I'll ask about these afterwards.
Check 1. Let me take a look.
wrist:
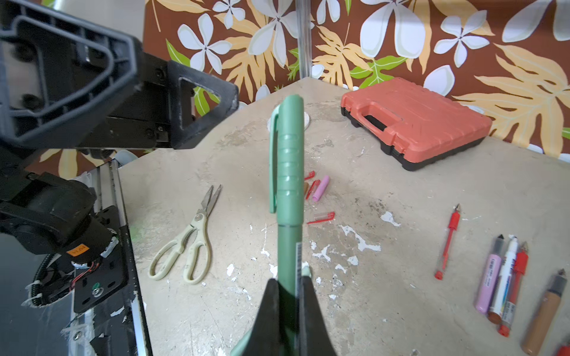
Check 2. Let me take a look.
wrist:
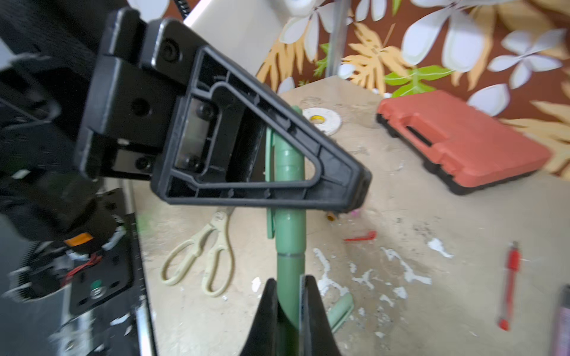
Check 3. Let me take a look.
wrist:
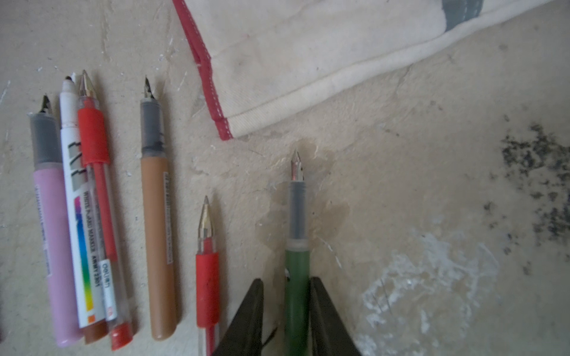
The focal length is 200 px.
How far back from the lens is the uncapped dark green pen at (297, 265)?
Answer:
91 millimeters.
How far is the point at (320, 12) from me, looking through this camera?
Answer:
106 millimeters.
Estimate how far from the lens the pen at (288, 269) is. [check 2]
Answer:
79 millimeters.
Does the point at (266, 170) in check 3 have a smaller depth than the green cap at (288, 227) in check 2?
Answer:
No.
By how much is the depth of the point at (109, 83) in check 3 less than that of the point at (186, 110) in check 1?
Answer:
48 millimeters.
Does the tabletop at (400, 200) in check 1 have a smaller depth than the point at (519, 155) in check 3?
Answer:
No.
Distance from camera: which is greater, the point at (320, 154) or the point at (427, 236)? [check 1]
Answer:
The point at (320, 154).
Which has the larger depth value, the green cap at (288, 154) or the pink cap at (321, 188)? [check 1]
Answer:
The pink cap.
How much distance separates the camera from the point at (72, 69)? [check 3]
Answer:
122 millimeters.
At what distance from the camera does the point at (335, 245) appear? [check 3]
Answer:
101 millimeters.
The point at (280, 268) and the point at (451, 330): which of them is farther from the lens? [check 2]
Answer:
The point at (451, 330).
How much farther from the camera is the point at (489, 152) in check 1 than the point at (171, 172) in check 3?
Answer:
300 millimeters.
